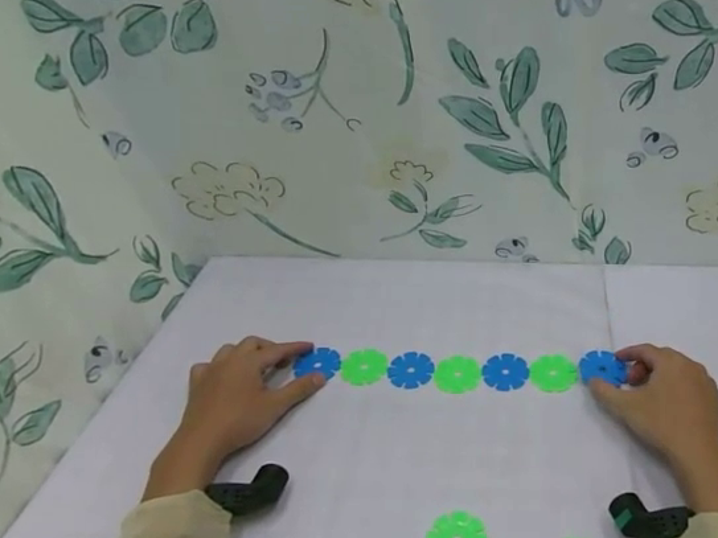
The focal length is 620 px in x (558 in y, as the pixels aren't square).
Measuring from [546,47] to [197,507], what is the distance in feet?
1.693

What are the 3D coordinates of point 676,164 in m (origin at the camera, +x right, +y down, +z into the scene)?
(0.337, -0.121, 0.607)

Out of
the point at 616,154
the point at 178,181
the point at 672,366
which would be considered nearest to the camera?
the point at 672,366

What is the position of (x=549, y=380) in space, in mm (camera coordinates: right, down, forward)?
(191, 127, 621)

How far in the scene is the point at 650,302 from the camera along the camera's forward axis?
67.2cm

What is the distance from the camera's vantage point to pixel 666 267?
2.311 feet

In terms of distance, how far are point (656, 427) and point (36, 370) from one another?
54.1 cm

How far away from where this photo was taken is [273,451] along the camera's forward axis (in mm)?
619

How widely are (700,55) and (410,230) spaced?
392mm

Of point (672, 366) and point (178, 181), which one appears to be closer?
point (672, 366)

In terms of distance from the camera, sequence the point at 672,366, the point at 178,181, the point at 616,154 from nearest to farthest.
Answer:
the point at 672,366, the point at 616,154, the point at 178,181

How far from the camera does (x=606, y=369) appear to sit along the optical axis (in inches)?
23.83

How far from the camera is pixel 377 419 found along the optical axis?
24.76 inches

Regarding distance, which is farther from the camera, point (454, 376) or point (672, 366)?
point (454, 376)

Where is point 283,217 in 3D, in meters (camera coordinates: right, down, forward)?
(-0.087, -0.070, 0.786)

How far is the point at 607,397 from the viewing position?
0.564 metres

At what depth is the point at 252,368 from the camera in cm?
65.5

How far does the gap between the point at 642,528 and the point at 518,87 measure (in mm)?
445

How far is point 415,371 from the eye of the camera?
0.661 meters

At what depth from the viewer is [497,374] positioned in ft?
2.093

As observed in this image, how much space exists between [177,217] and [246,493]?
0.377 m

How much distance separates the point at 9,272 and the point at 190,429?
208mm

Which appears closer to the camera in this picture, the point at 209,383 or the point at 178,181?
the point at 209,383
